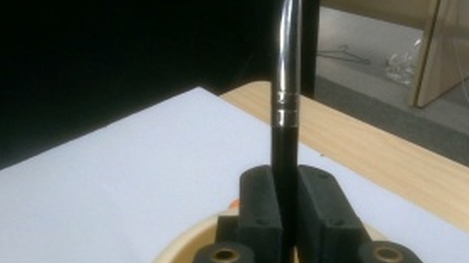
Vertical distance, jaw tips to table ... 4.9 inches
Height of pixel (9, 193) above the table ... 0.0 inches
